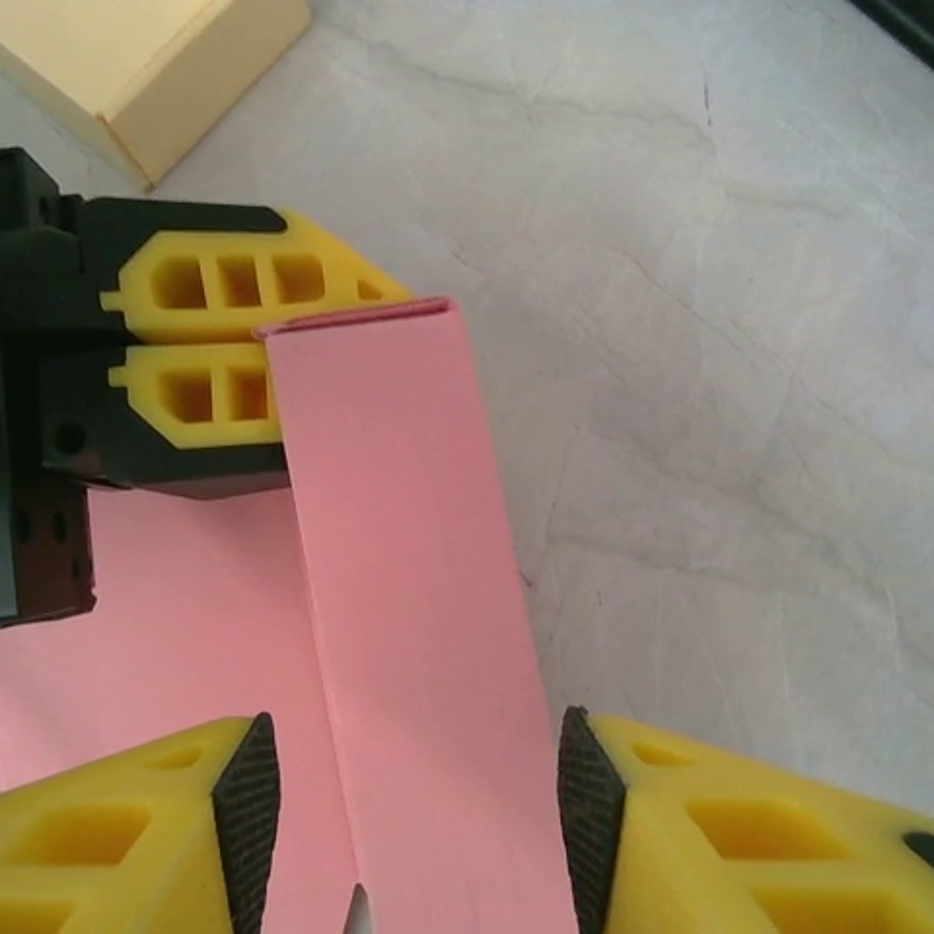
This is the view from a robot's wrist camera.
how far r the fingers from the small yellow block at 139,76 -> From the fingertips, the distance to the small yellow block at 139,76 comes to 285 mm.
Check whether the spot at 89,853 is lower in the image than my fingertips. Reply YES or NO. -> YES.
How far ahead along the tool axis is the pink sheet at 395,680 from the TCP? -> Along where the gripper points, the separation between its tips and the pink sheet at 395,680 is 43 mm.
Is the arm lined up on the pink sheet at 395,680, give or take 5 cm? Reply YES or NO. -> YES
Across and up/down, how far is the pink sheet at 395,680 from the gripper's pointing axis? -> The in-plane displacement from the gripper axis to the pink sheet at 395,680 amounts to 3 mm left and 26 mm down.
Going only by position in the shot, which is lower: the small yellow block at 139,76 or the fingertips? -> In the shot, the fingertips appear lower than the small yellow block at 139,76.
